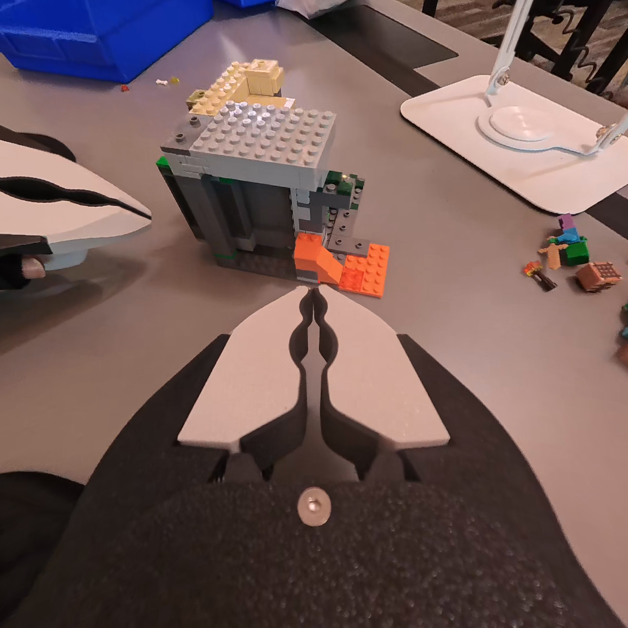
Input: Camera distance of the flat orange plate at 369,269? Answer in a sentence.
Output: The camera's distance to the flat orange plate at 369,269 comes out to 0.215m.
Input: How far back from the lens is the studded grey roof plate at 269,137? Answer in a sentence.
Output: Along the camera's viewing axis, the studded grey roof plate at 269,137 is 0.141m out.
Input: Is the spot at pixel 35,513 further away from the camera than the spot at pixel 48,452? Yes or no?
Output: no
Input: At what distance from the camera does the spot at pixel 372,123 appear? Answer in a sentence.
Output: The spot at pixel 372,123 lies at roughly 0.320m from the camera.
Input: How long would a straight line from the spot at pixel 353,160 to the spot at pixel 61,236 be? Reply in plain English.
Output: Straight-line distance, the spot at pixel 353,160 to the spot at pixel 61,236: 0.251m.
